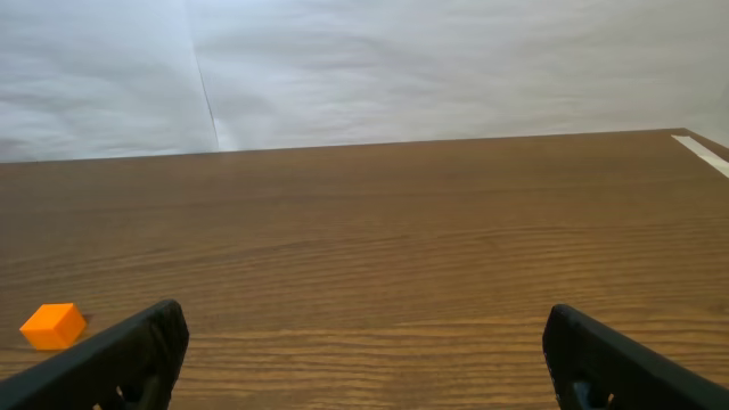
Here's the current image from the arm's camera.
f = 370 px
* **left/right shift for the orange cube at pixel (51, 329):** Left: 25.2 cm
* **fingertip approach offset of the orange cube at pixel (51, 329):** 13.7 cm
